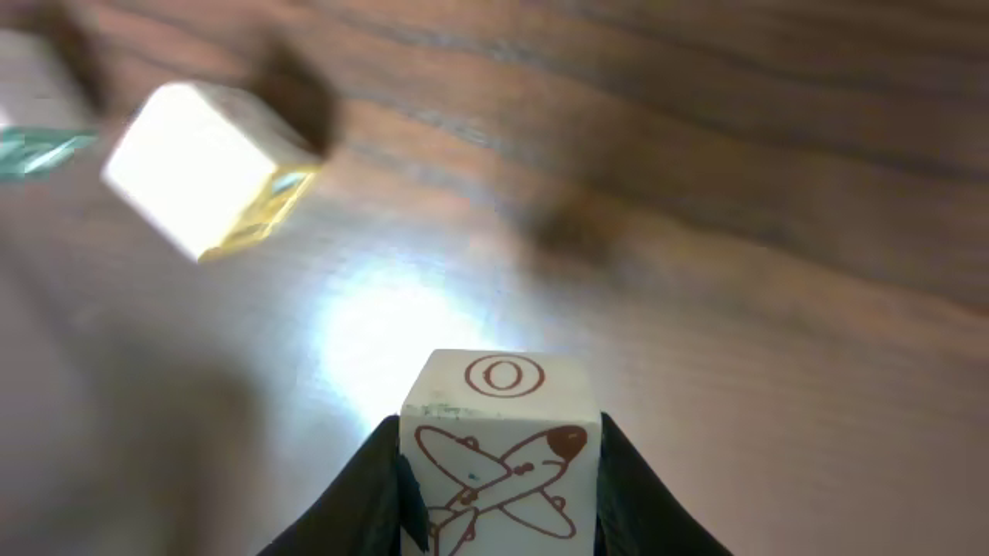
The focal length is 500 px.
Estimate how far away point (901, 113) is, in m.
0.126
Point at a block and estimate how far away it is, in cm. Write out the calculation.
Position in the image: (499, 430)
Opposite edges: (402, 453), (598, 453)
Span in the image = 598 - 402 = 196 px
Physical span: about 3.1 cm
Depth = focal length * physical span / span in the image = 500 * 3.1 / 196 = 7.9 cm
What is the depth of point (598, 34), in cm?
13.1
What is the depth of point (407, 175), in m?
0.145
